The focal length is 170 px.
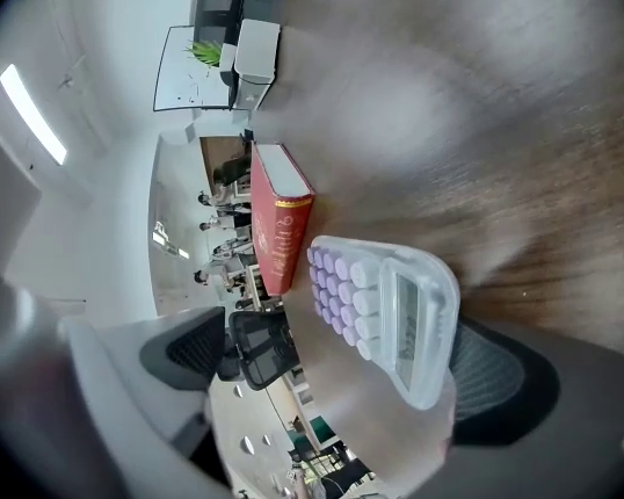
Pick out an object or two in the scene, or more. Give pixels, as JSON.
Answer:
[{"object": "calculator", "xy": [384, 316]}]

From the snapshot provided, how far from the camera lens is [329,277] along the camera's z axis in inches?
4.54

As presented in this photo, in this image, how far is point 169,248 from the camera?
169.25 inches

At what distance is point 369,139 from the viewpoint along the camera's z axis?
111 millimetres

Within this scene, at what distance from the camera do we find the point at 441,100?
5.7cm

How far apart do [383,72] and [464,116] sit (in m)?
0.07

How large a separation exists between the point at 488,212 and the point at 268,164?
247mm

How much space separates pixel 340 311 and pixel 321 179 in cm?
14.1

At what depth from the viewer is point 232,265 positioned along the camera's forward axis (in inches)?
117.04

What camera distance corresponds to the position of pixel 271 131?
1.082 feet

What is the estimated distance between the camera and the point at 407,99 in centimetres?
7.4

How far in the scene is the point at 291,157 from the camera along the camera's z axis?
0.835 feet

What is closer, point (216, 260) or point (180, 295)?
point (216, 260)

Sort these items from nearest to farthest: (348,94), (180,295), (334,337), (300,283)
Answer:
1. (348,94)
2. (334,337)
3. (300,283)
4. (180,295)

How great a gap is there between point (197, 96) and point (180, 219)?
4.23m

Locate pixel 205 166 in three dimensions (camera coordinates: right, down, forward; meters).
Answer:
(-2.690, -1.979, 3.787)

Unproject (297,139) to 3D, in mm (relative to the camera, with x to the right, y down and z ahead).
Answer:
(-24, -157, 225)

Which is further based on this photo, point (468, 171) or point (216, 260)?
point (216, 260)
